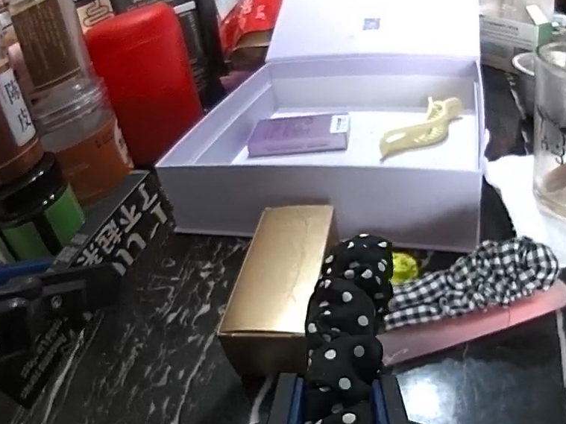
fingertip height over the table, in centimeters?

The fingertips are 8.0 cm off the table.

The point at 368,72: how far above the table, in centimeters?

The point at 368,72 is 4.2 cm above the table.

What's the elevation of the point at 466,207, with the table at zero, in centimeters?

Relative to the table, the height of the point at 466,207 is 3.4 cm.

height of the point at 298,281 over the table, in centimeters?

The point at 298,281 is 3.9 cm above the table.

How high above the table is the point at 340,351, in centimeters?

Measured up from the table, the point at 340,351 is at 9.7 cm.

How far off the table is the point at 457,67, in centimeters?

Measured up from the table, the point at 457,67 is at 4.8 cm.

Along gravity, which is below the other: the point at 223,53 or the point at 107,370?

The one that's lower is the point at 107,370.

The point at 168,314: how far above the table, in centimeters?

Measured up from the table, the point at 168,314 is at 0.0 cm.

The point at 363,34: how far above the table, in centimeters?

The point at 363,34 is 7.7 cm above the table.

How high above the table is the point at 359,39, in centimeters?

Relative to the table, the height of the point at 359,39 is 7.3 cm.

